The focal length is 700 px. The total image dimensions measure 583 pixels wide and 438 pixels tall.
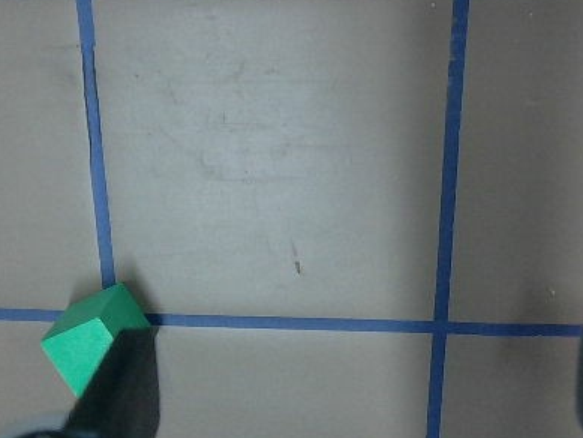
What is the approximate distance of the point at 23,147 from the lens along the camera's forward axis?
18.97 inches

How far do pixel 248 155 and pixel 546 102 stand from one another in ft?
0.644

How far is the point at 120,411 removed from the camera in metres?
0.121

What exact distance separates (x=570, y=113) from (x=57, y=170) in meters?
0.343

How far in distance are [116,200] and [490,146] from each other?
256 mm

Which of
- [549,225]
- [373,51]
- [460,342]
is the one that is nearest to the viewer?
[373,51]

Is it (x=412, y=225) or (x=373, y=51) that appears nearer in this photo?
(x=373, y=51)

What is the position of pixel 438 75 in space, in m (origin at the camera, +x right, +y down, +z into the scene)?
(0.093, -0.091, 0.437)

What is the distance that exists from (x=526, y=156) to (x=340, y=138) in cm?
12.2

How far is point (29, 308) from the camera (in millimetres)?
528

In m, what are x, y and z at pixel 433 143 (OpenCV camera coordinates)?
(0.093, -0.050, 0.454)

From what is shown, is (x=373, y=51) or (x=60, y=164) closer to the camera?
(x=373, y=51)

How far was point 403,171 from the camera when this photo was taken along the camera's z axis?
0.463 m

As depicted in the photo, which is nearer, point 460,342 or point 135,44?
point 135,44

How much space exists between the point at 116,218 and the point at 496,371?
29.3cm

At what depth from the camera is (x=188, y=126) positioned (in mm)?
466

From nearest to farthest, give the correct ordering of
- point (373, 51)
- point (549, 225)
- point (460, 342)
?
1. point (373, 51)
2. point (549, 225)
3. point (460, 342)

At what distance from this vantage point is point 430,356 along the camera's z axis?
0.512 meters

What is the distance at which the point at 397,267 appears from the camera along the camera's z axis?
0.489 metres

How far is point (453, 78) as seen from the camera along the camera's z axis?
0.437 m

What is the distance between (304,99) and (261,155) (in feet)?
0.158

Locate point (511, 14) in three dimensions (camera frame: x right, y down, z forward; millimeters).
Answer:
(135, -126, 419)

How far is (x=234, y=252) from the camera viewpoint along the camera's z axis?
0.496 metres
